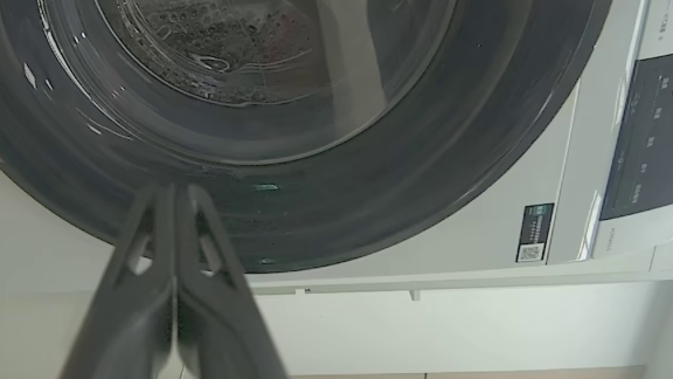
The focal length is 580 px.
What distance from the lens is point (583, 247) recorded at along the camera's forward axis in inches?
19.40

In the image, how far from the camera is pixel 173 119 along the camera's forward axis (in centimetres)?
44.2

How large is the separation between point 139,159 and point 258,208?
0.098 metres

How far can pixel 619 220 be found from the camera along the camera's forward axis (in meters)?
0.483

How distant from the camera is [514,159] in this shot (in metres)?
0.421

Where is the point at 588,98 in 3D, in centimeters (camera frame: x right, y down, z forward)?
(15.6, -5.9, 41.0)

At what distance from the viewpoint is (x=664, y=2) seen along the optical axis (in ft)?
1.233

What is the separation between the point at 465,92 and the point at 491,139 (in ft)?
0.112

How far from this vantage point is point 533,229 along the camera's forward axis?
47.7 centimetres

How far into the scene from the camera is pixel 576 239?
1.602ft

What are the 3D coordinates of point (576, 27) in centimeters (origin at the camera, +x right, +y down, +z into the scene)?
(13.3, -9.2, 35.5)

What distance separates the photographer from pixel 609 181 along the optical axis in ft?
1.503

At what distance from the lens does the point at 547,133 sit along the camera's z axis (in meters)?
0.423

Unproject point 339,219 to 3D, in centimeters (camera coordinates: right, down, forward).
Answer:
(0.1, 2.1, 42.3)
